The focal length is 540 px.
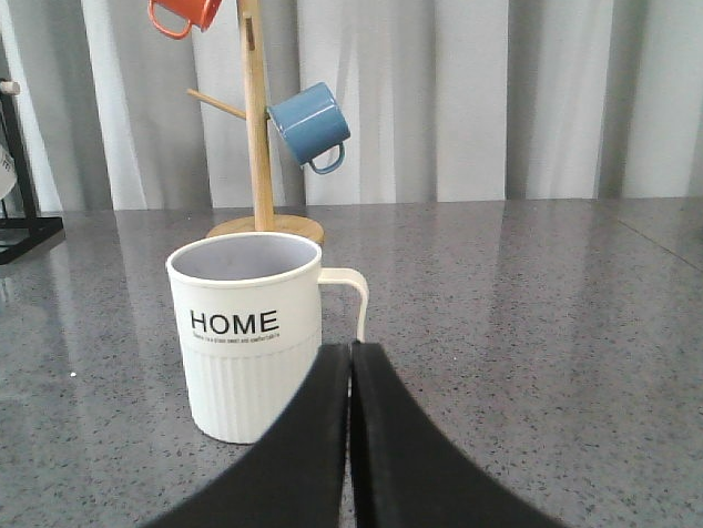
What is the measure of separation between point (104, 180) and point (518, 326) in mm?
620

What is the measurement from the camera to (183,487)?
0.903 ft

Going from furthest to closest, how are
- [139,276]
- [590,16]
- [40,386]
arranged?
[590,16] → [139,276] → [40,386]

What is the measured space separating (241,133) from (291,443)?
692 millimetres

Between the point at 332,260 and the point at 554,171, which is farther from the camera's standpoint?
the point at 554,171

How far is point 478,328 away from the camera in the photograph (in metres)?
0.419

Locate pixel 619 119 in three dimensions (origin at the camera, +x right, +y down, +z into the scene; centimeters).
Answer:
(36.2, -19.6, 74.3)

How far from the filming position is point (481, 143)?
2.383 ft

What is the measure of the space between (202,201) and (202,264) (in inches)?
19.00

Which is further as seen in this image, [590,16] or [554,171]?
[554,171]

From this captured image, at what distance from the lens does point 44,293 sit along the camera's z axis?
502 millimetres

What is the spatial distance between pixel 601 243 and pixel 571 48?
0.856 feet

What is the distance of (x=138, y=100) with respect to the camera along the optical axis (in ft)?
2.360

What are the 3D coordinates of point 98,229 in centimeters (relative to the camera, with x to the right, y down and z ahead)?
(-31.7, -4.4, 68.5)

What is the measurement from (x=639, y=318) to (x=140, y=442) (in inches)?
14.39

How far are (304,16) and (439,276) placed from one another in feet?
1.249

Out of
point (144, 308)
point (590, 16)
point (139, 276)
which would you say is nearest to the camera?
point (144, 308)

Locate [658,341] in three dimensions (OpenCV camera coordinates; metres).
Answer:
(0.220, 0.055, 0.398)

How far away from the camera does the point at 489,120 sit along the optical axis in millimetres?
713

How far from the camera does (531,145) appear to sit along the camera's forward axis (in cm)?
74.0

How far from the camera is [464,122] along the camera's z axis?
0.716 metres

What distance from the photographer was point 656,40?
690 mm

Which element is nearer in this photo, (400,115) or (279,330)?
(279,330)
